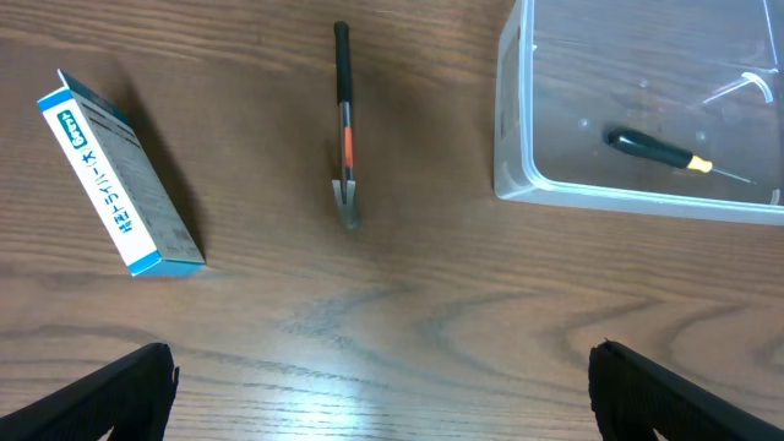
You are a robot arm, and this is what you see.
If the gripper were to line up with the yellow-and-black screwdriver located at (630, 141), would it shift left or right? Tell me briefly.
Easy: right.
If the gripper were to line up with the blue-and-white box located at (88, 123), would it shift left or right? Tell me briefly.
Easy: left.
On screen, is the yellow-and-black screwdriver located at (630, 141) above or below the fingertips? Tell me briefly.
The yellow-and-black screwdriver located at (630, 141) appears above the fingertips in the 2D image.
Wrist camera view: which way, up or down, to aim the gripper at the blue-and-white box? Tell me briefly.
Up, in the camera frame.
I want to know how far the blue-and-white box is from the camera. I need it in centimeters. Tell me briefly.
I'd say 25.6 cm.
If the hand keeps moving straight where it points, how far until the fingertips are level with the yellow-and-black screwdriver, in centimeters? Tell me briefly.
Looks like 28.6 cm.
